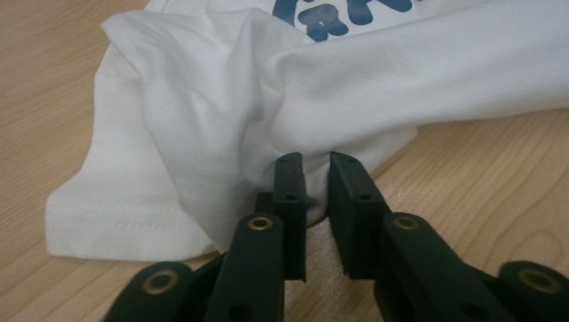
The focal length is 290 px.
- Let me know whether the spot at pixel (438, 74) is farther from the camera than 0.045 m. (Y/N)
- Y
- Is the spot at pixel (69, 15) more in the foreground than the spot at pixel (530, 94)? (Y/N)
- N
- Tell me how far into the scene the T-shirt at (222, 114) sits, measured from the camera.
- around 0.09 m
